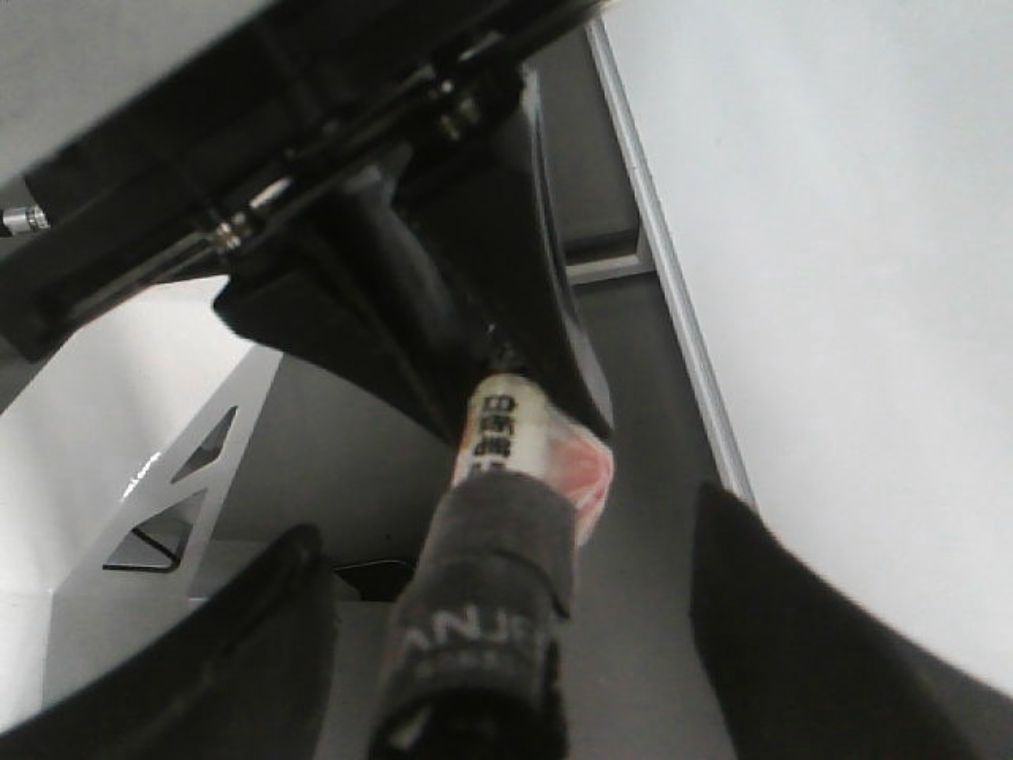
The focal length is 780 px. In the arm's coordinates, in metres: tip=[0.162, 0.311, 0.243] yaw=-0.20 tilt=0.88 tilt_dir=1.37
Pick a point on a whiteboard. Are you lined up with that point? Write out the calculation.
Whiteboard: at (825, 143)
Spot straight below the gripper: (521, 575)
Error right in the image: about 0.156 m
Error up in the image: about 0.256 m
Image right, in the arm's axes = (cos(yaw), sin(yaw)) = (cos(-0.20), sin(-0.20)) = (0.980, -0.199)
Image up, in the arm's axes = (-sin(yaw), cos(yaw)) = (0.199, 0.980)
Move = error right * image right + error up * image up = 0.156 * (0.980, -0.199) + 0.256 * (0.199, 0.980) = (0.204, 0.220) m
Goal = tip + move = (0.162, 0.311) + (0.204, 0.220) = (0.366, 0.531) m
Length of the move = sqrt(0.204^2 + 0.220^2) = 0.300 m
Lined up (within 0.02 m)? 0.300 >= 0.02, so no
